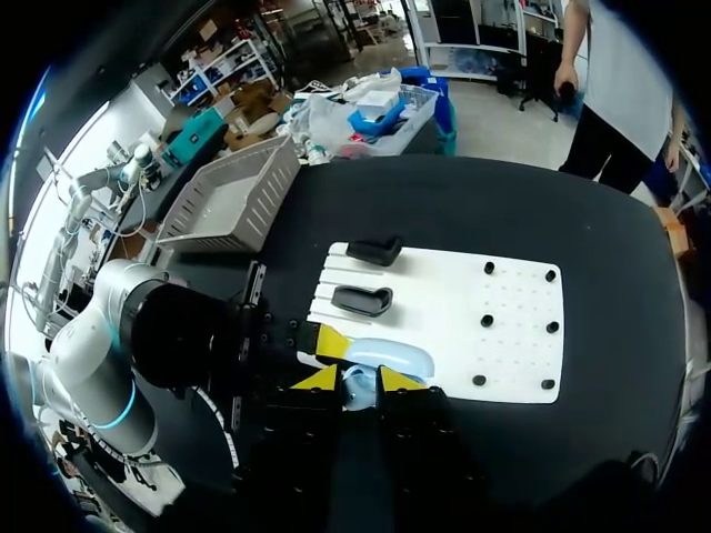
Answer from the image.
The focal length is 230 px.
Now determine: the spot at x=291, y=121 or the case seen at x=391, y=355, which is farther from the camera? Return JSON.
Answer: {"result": "spot at x=291, y=121"}
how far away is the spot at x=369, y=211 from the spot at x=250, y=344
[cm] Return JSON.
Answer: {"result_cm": 24.8}
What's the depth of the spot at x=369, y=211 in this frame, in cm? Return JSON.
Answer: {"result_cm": 33.0}
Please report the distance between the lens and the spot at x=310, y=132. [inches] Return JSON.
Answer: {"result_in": 30.6}
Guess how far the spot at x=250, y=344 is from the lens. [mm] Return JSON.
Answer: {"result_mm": 152}
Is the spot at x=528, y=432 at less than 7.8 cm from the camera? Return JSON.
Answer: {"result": false}
